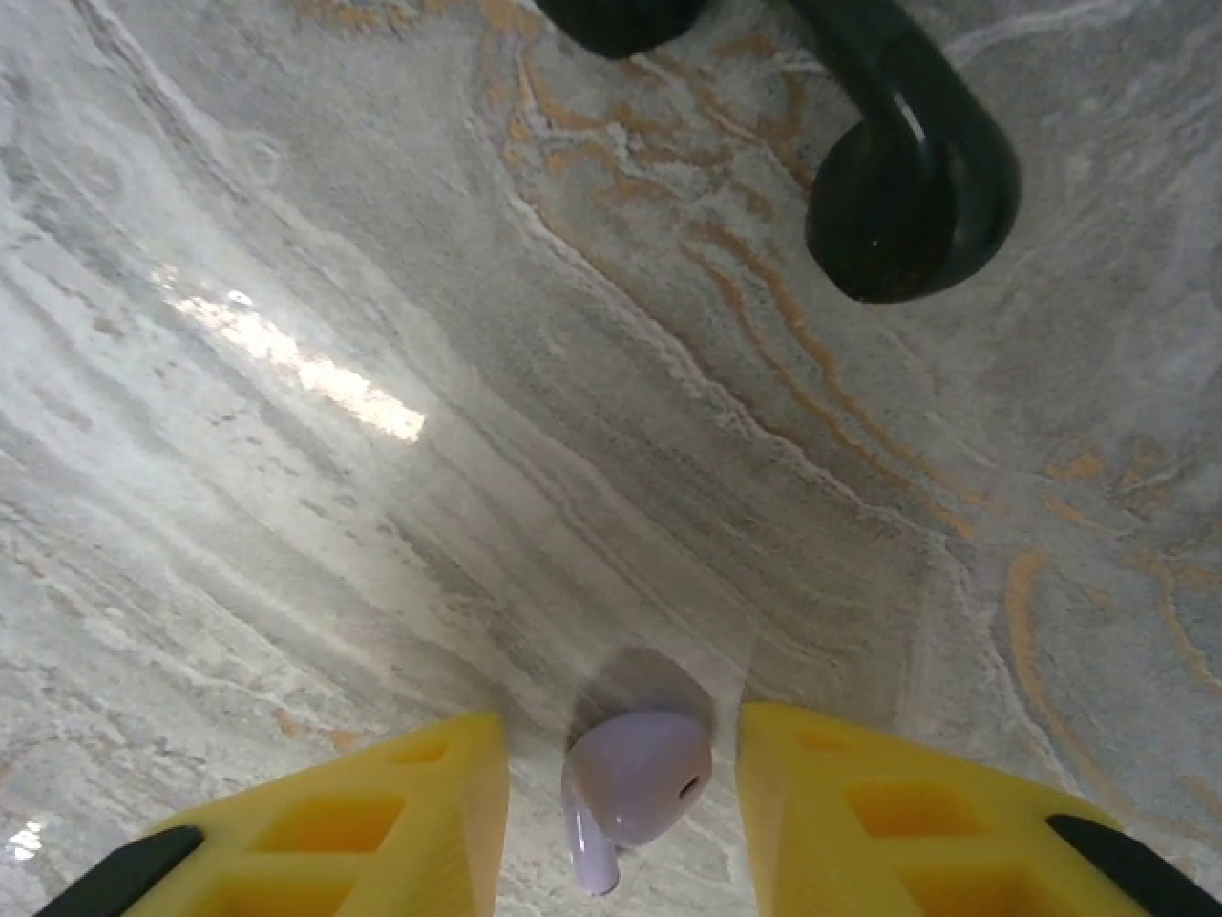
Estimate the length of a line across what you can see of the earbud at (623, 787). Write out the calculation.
Physical span ≈ 1.4 cm
Endpoints: (576, 743), (666, 828)
Span in the image = √((666 - 576)² + (828 - 743)²) = 124 px
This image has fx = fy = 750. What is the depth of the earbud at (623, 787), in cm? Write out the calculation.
Depth = focal length × physical span / span in the image = 750 × 1.4 / 124 = 8.5 cm
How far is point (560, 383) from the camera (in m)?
0.08
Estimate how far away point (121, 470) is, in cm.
8.5
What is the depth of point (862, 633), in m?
0.09
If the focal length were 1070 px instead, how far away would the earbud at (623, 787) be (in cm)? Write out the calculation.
Depth = focal length × physical span / span in the image = 1070 × 1.4 / 124 = 12.1 cm
